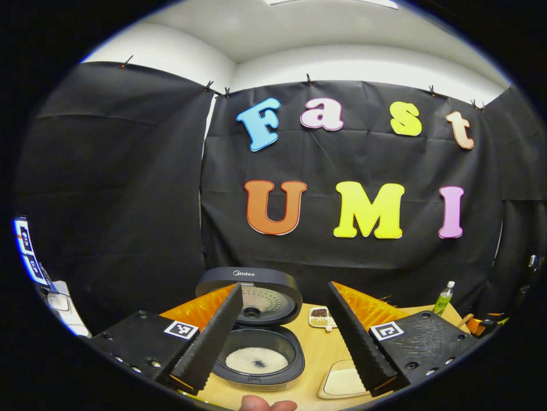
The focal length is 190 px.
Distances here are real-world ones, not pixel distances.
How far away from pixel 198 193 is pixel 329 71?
3.834 feet

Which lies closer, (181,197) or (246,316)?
(246,316)

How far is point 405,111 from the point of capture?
644mm

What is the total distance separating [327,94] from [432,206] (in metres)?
0.85

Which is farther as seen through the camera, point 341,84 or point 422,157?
point 341,84

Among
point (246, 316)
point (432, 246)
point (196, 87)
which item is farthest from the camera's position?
point (196, 87)

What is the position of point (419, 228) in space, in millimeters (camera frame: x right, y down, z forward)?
(658, 119, 625)

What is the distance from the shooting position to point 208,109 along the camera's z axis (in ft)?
3.10

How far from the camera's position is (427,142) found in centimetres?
60.9

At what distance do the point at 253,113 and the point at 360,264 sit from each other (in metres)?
1.06

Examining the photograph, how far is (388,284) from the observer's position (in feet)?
2.17

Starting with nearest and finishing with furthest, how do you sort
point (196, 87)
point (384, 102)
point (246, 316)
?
1. point (246, 316)
2. point (384, 102)
3. point (196, 87)

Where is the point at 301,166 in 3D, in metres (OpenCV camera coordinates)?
(0.132, -0.209, 0.844)

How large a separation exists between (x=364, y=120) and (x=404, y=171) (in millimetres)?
349

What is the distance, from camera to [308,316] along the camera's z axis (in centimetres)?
57.3

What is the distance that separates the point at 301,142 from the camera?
0.84 m

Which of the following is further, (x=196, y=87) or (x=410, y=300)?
(x=196, y=87)

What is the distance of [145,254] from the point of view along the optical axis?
26.93 inches

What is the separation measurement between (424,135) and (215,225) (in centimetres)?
124.9

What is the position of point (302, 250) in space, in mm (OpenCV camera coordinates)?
(135, 243, 824)

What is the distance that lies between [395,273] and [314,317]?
0.44 m

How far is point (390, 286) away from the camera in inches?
25.86

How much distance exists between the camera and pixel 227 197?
0.95m
